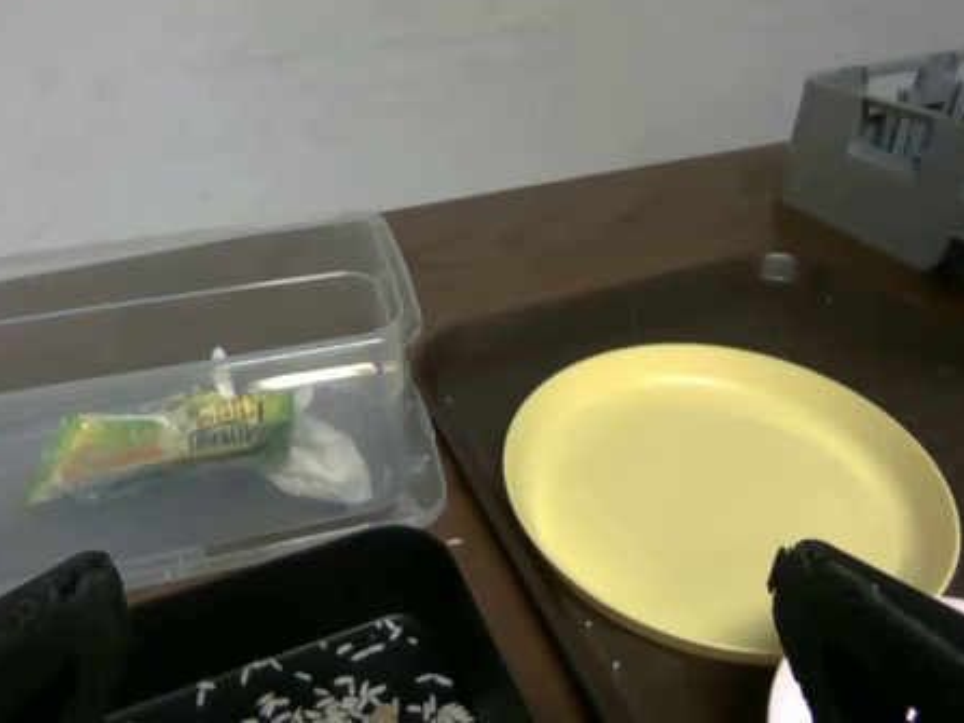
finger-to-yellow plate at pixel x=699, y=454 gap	275 mm.
